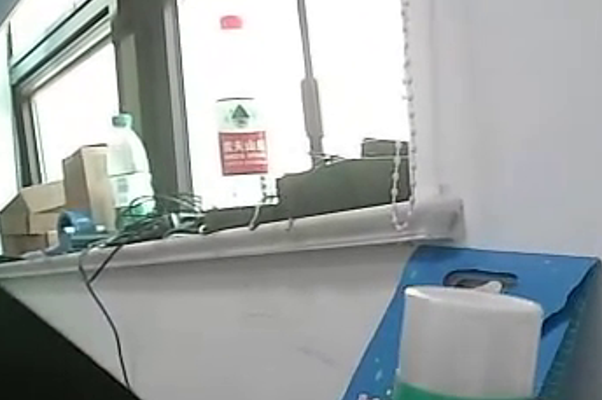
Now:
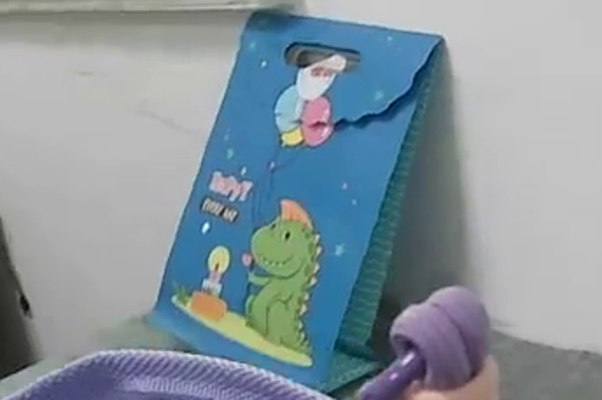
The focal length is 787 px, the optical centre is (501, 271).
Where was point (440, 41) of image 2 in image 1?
[596, 262]
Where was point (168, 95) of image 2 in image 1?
[329, 330]
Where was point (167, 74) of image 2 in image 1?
[331, 310]
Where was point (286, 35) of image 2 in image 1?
[446, 264]
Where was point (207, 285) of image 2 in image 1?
out of view
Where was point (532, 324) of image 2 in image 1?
out of view
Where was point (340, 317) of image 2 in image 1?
out of view
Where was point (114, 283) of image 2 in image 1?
out of view
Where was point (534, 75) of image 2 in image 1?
out of view
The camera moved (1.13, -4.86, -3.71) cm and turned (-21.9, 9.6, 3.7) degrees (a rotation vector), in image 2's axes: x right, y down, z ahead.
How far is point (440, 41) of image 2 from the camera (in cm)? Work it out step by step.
Same point in image 1: (596, 262)
Lens distortion: small
Corrected for the turn = (596, 262) rotated by (21.9, -9.6, -3.7) degrees = (453, -58)
Parallax in y = -58 - 41 = -99 px
Pixels from centre = -58 - 271 = -329 px
Depth = (focal length · move down - pixels from centre · move ahead) / parallax = (787 · (-4.86) - (-329) · (-3.71)) / (-99) = (-3824.82 - 1220.59) / (-99) = -5045.41 / (-99) = 51.0 cm
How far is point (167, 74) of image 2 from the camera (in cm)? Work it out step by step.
Same point in image 1: (331, 310)
Lens distortion: small
Corrected for the turn = (331, 310) rotated by (21.9, -9.6, -3.7) degrees = (164, 9)
Parallax in y = 9 - 74 = -65 px
Pixels from centre = 9 - 271 = -262 px
Depth = (focal length · move down - pixels from centre · move ahead) / parallax = (787 · (-4.86) - (-262) · (-3.71)) / (-65) = (-3824.82 - 972.02) / (-65) = -4796.84 / (-65) = 73.8 cm
